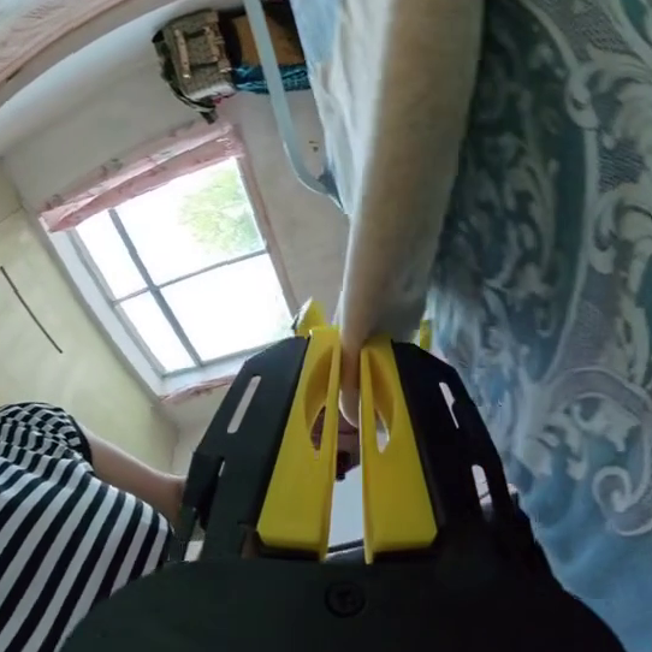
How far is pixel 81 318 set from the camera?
3340mm

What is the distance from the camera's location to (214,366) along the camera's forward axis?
14.661ft

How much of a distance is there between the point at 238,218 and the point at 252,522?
357.2 centimetres

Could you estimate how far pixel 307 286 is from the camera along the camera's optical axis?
3.725 m

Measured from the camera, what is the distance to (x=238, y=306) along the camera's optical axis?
13.157 ft

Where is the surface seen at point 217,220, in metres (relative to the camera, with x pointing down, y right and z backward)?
(-1.077, -1.125, -3.320)

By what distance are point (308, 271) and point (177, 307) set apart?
168.0 cm

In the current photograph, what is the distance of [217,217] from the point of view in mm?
3292

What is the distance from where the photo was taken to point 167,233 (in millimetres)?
3338

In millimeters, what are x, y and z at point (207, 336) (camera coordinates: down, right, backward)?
(124, -1538, -4265)

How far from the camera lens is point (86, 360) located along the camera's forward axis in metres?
3.262

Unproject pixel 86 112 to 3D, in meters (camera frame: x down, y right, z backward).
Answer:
(-1.878, -2.138, -2.241)

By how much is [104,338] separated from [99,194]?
1.715 metres

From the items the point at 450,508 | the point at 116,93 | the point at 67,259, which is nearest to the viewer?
the point at 450,508

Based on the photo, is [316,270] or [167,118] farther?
[316,270]

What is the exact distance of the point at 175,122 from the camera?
248.2 cm

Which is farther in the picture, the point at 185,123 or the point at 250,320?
the point at 250,320

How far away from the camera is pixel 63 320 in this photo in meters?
3.053

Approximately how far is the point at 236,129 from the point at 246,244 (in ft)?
4.140

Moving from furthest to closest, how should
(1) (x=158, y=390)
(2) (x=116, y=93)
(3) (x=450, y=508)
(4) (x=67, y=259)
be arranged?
(1) (x=158, y=390) → (4) (x=67, y=259) → (2) (x=116, y=93) → (3) (x=450, y=508)

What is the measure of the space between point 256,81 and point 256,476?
2510mm

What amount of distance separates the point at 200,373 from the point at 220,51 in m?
3.781

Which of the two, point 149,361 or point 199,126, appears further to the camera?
point 149,361
